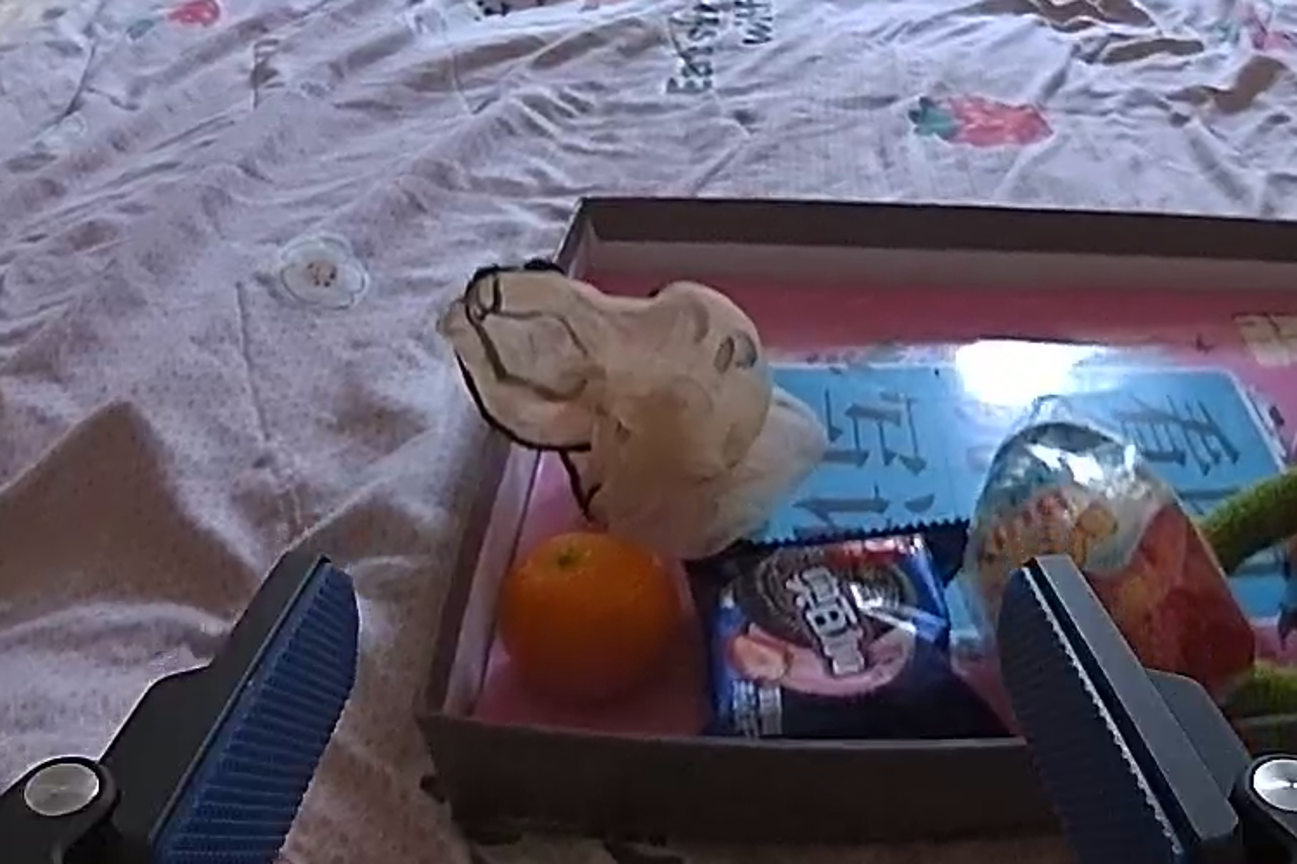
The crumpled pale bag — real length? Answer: It's 3.2 inches long.
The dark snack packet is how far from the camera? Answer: The camera is 8.2 inches from the dark snack packet.
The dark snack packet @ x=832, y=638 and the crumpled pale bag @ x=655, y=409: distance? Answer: Around 2.4 inches, point to point.
